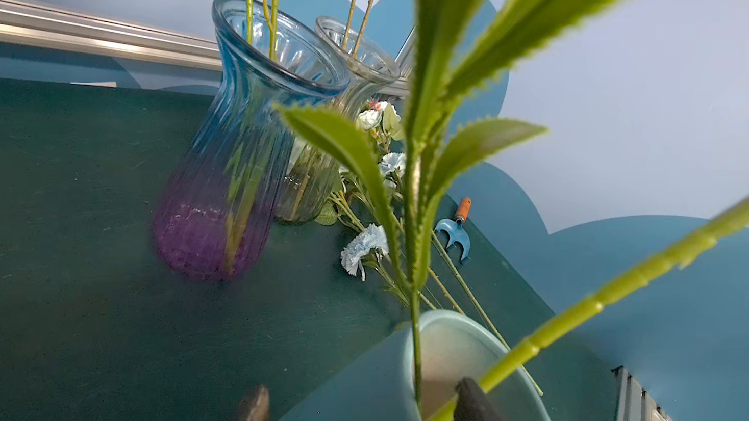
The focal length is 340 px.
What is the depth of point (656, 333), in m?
0.590
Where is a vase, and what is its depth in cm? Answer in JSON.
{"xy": [214, 215], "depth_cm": 28.0}
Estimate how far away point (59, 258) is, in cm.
27.1
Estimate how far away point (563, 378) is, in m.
0.511
